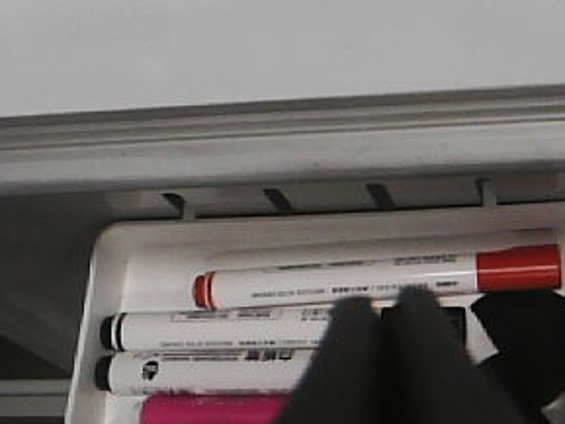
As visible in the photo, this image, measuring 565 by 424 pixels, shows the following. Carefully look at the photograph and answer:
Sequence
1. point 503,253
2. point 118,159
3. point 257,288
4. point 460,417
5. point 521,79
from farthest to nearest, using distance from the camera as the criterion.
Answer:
point 257,288 → point 503,253 → point 118,159 → point 521,79 → point 460,417

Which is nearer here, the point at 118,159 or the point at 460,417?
the point at 460,417

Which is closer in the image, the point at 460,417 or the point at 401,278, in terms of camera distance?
the point at 460,417

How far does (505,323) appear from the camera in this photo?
13.71 inches

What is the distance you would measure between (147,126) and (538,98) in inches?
3.69

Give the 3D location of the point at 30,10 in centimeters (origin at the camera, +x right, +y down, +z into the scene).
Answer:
(-5.9, -4.8, 23.0)

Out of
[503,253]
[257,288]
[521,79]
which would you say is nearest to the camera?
[521,79]

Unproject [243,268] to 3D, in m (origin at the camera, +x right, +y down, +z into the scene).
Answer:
(-0.015, 0.022, 0.387)

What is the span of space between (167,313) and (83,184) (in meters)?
0.154

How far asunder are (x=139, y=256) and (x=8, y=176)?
157mm

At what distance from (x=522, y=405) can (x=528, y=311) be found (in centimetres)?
3.3

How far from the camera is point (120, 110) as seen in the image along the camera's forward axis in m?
0.235

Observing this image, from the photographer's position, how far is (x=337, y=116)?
21.8 cm

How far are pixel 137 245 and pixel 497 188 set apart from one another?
0.149m

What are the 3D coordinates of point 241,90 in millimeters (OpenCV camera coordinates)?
(-10, -28, 223)

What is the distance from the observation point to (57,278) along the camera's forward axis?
1.524 ft

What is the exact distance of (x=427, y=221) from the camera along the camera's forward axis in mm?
362

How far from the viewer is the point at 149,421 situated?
0.373 metres

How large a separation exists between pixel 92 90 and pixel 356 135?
6.5 centimetres

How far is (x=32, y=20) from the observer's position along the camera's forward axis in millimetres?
231

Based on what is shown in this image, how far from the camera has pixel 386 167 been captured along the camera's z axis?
0.710ft

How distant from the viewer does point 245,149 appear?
0.227m

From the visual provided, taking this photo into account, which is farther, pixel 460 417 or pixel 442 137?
pixel 442 137
